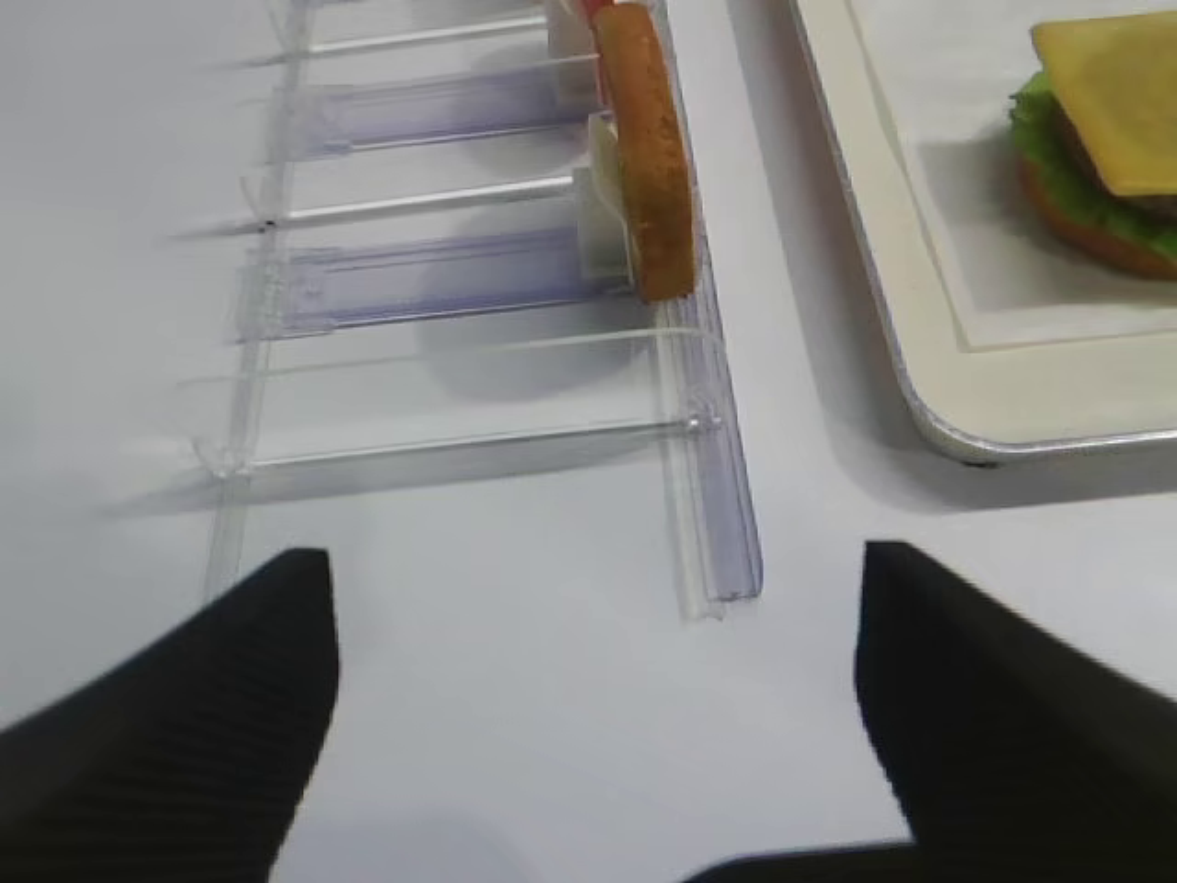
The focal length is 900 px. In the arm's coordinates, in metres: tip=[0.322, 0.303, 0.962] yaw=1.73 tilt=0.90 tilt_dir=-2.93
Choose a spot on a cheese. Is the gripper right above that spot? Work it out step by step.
Cheese: at (1109, 65)
Going straight down, the gripper lands at: (626, 776)
Error right in the image ≈ 0.176 m
Error up in the image ≈ 0.222 m
Image right, in the arm's axes = (cos(yaw), sin(yaw)) = (cos(1.73), sin(1.73)) = (-0.159, 0.987)
Image up, in the arm's axes = (-sin(yaw), cos(yaw)) = (-0.987, -0.159)
Move = error right · image right + error up · image up = 0.176 · (-0.159, 0.987) + 0.222 · (-0.987, -0.159) = (-0.247, 0.138) m
Target = tip + move = (0.322, 0.303) + (-0.247, 0.138) = (0.075, 0.441) m
Distance to move = √((-0.247)² + 0.138²) = 0.283 m
Lined up (within 0.02 m)? 0.283 ≥ 0.02, so no
